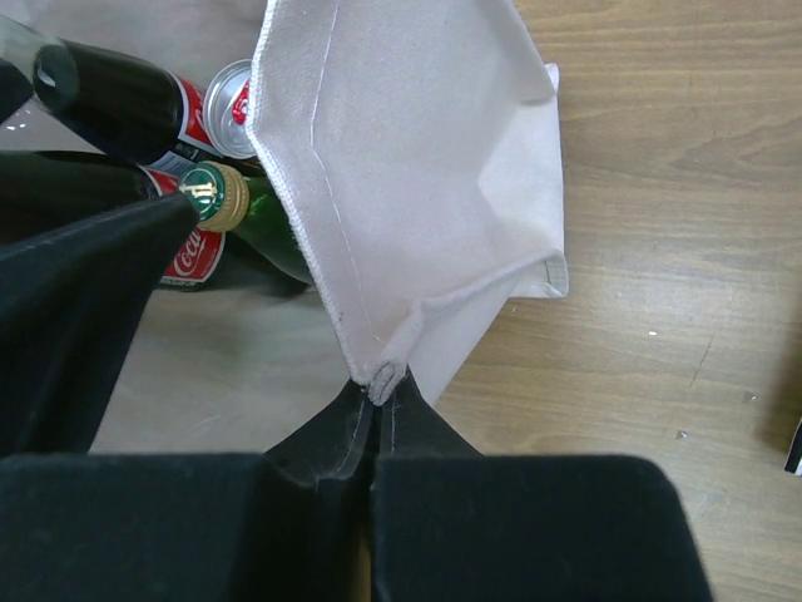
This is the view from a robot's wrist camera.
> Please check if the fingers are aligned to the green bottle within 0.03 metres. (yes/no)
no
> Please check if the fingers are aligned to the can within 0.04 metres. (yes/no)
no
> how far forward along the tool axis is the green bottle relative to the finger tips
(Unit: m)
about 0.08 metres
